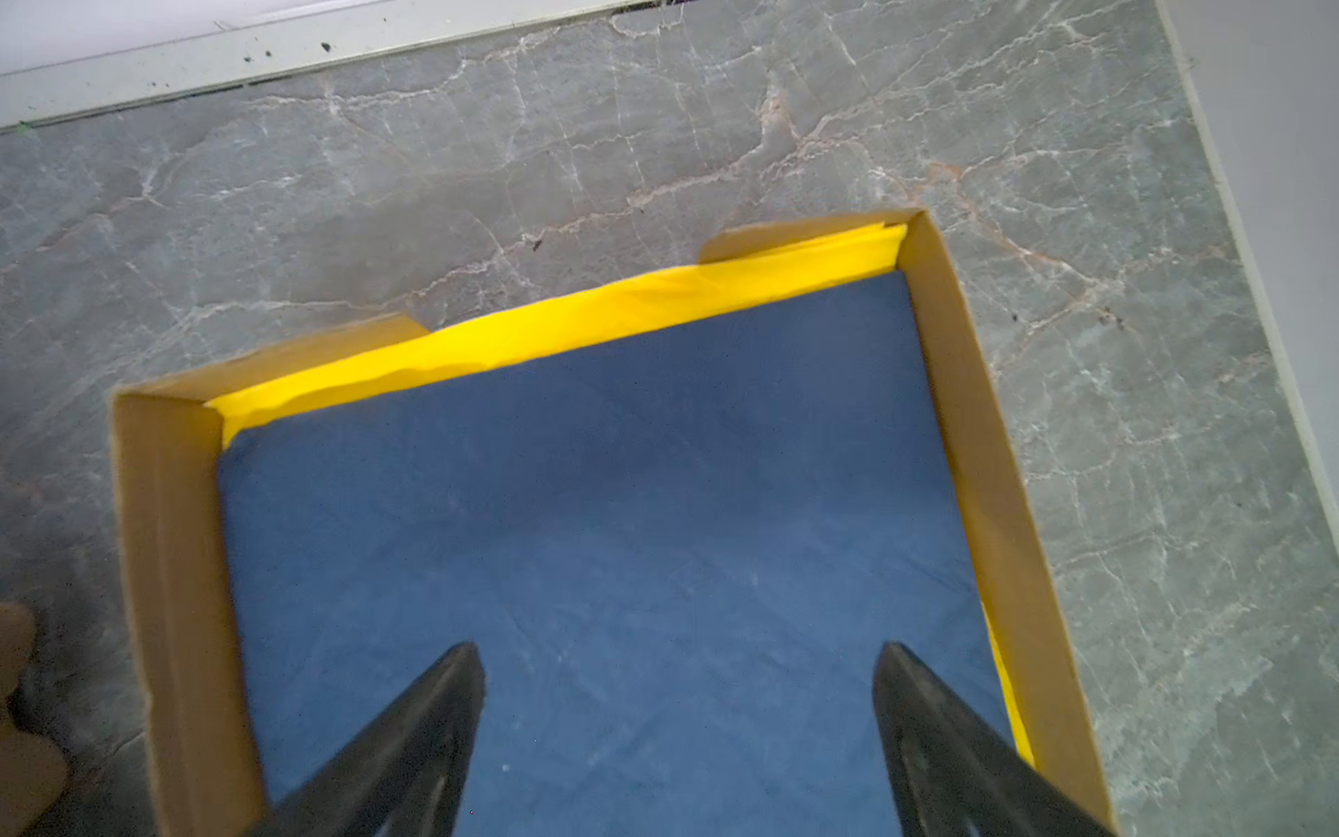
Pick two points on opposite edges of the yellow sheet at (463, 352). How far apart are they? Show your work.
Real span ≈ 19.6 cm
Edge pixels: (223, 416), (905, 236)
Apparent span = √((905 - 223)² + (416 - 236)²) = 705 px
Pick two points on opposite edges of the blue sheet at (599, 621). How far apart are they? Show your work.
Real span ≈ 20.1 cm
Edge pixels: (248, 703), (963, 537)
Apparent span = √((963 - 248)² + (703 - 537)²) = 734 px
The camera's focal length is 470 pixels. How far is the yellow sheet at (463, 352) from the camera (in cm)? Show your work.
Depth = focal length · real span / apparent span = 470 · 19.6 / 705 = 13.1 cm
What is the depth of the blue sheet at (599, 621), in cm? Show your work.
Depth = focal length · real span / apparent span = 470 · 20.1 / 734 = 12.9 cm
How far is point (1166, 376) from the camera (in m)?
0.191
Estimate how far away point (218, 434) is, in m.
0.126
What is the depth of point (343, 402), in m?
0.131
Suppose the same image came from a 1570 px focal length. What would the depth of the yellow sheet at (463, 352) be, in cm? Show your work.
Depth = focal length · real span / apparent span = 1570 · 19.6 / 705 = 43.6 cm
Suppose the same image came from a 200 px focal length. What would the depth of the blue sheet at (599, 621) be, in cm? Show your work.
Depth = focal length · real span / apparent span = 200 · 20.1 / 734 = 5.5 cm
